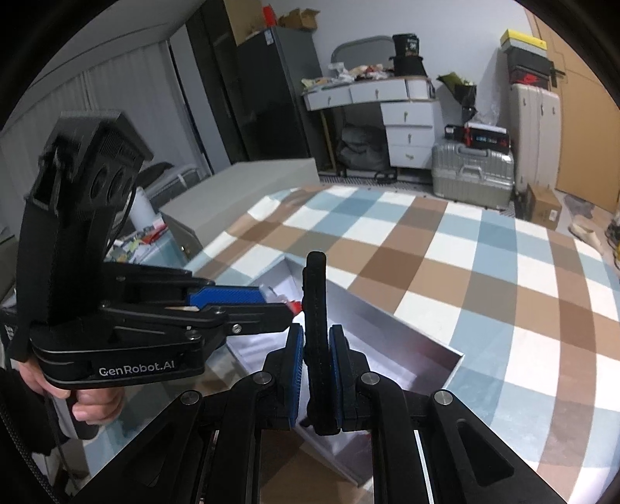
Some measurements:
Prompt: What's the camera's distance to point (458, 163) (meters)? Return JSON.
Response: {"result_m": 0.996}

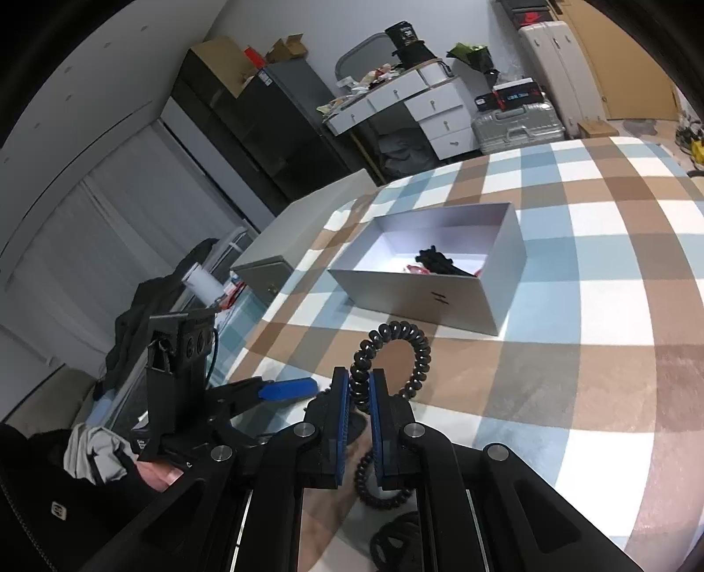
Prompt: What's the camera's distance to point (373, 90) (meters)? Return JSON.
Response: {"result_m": 1.300}

